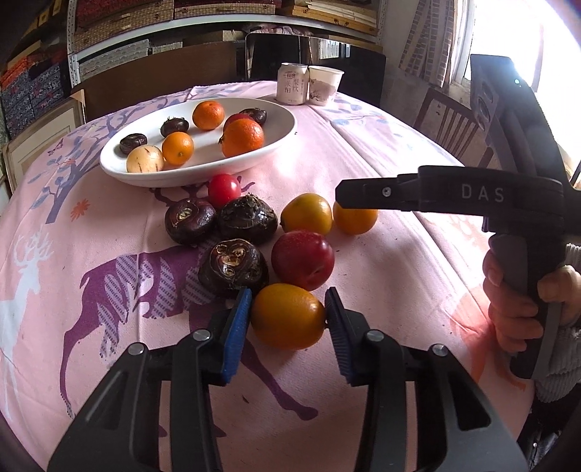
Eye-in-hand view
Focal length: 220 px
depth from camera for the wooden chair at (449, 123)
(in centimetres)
Roughly 61.1 centimetres from the viewpoint.
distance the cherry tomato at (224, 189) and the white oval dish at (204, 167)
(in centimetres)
Somewhere around 2.5 centimetres.
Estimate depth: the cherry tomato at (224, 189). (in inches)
Estimated at 6.8 inches.
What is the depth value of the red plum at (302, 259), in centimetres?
It's roughly 12.3 centimetres from the lens.
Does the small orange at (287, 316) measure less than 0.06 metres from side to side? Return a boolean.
true
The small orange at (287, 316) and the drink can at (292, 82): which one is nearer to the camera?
The nearer one is the small orange.
